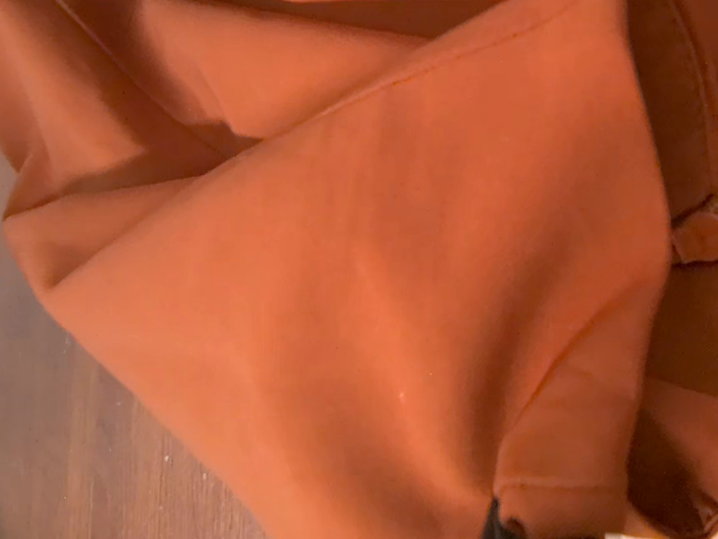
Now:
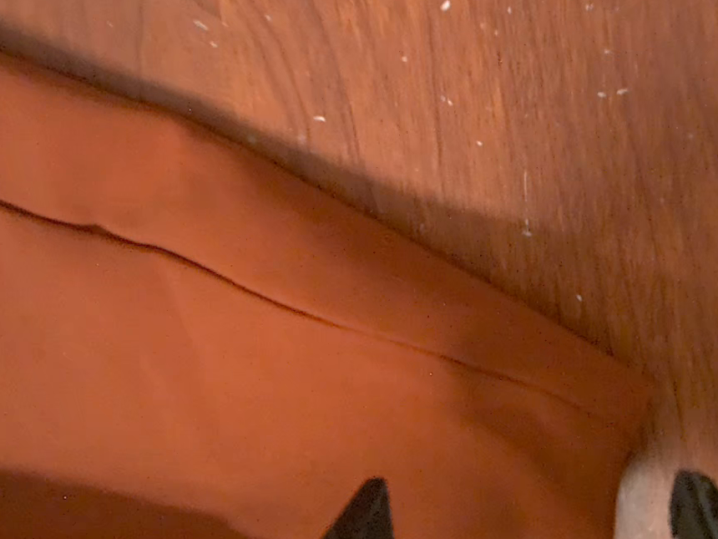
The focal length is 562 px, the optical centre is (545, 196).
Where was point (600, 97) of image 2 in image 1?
out of view
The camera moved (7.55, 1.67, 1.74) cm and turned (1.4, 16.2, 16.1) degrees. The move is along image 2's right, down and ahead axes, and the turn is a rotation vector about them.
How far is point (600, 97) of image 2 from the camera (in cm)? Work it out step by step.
Same point in image 1: out of view, so can't triangulate
Depth ~ 11.3 cm
